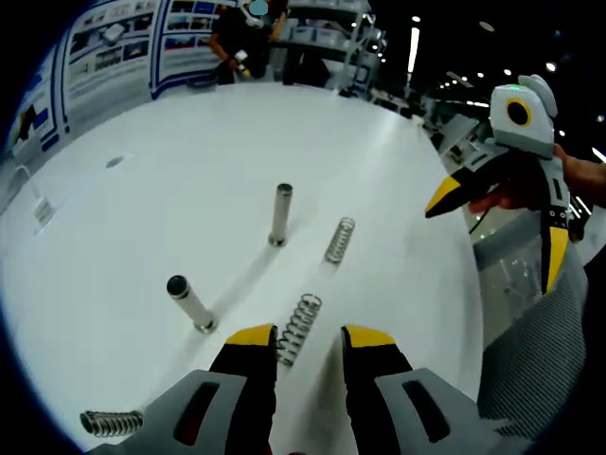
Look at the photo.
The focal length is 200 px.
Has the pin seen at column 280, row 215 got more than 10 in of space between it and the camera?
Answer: Nope
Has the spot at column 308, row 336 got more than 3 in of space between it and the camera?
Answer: Yep
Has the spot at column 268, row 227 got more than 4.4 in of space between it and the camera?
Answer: Yep
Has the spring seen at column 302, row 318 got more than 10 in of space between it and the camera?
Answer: Nope
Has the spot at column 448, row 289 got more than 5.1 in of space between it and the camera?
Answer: Yep
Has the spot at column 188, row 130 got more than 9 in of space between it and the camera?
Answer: Yep
